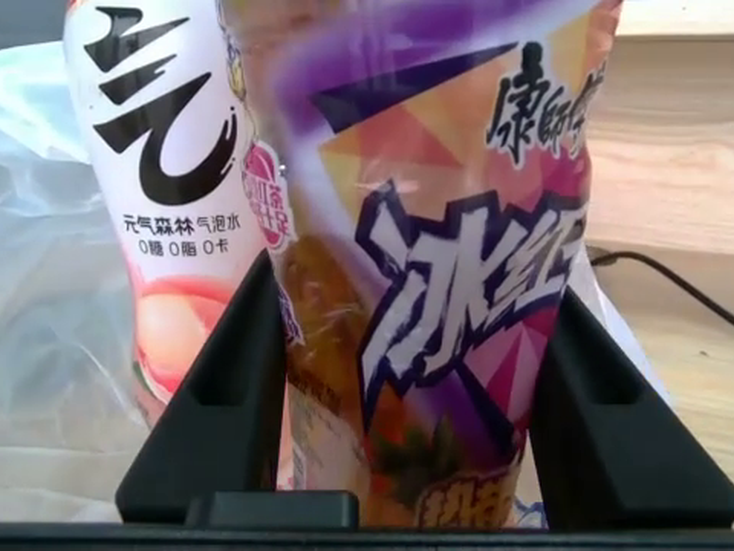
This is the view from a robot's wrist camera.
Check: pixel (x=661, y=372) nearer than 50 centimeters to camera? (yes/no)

Yes.

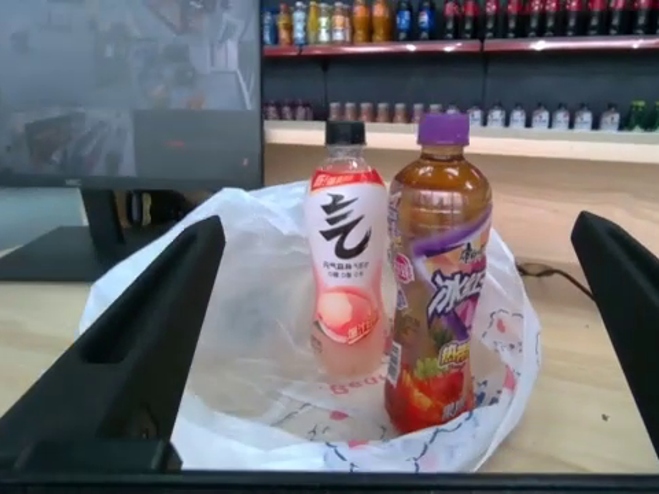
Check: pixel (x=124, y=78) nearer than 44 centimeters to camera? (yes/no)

No.

